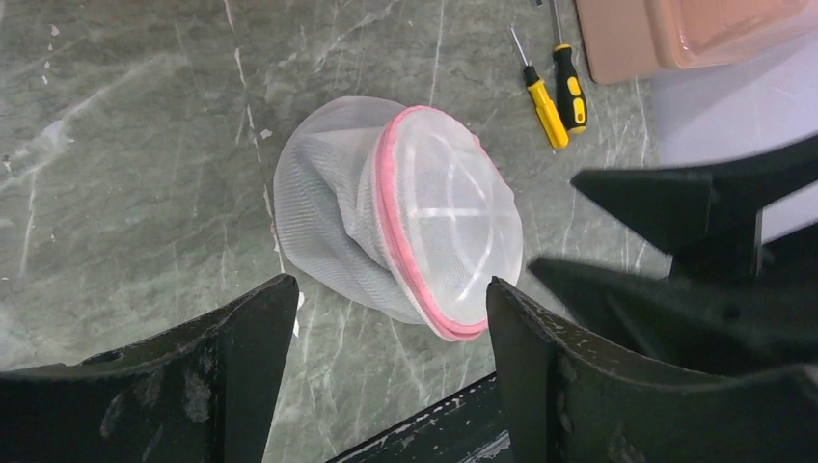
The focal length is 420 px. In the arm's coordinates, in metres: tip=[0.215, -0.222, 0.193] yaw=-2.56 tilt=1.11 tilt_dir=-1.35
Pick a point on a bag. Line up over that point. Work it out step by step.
Bag: pixel (398, 226)
Where the gripper would land: (253, 277)
Offset right in the image: about 0.038 m
Offset up in the image: about 0.028 m
Image right, in the arm's axes = (cos(yaw), sin(yaw)) = (cos(-2.56), sin(-2.56)) = (-0.836, -0.549)
Image up, in the arm's axes = (-sin(yaw), cos(yaw)) = (0.549, -0.836)
Move = offset right * image right + offset up * image up = 0.038 * (-0.836, -0.549) + 0.028 * (0.549, -0.836) = (-0.016, -0.044) m
Target = tip + move = (0.215, -0.222) + (-0.016, -0.044) = (0.199, -0.266) m
Length of the move = sqrt((-0.016)^2 + (-0.044)^2) = 0.047 m
Lined up to begin with (within 0.02 m)? 0.047 >= 0.02, so no
